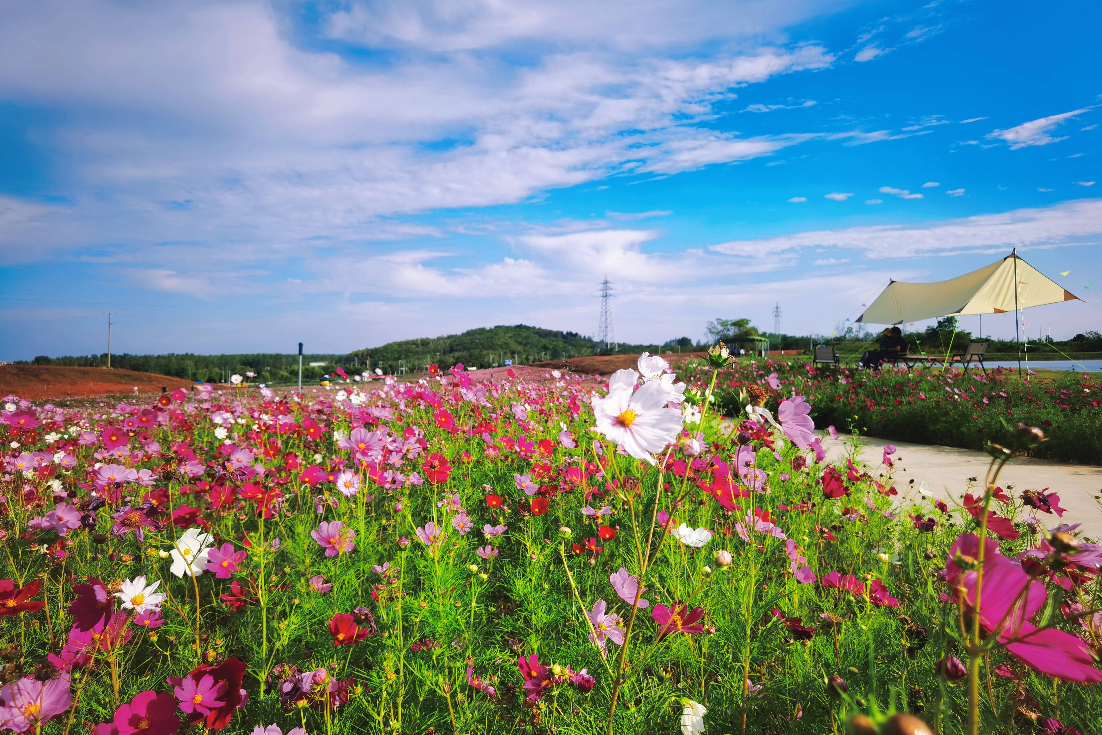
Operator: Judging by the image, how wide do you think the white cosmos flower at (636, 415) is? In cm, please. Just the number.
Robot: 6.5
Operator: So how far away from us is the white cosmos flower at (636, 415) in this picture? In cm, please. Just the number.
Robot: 49.1
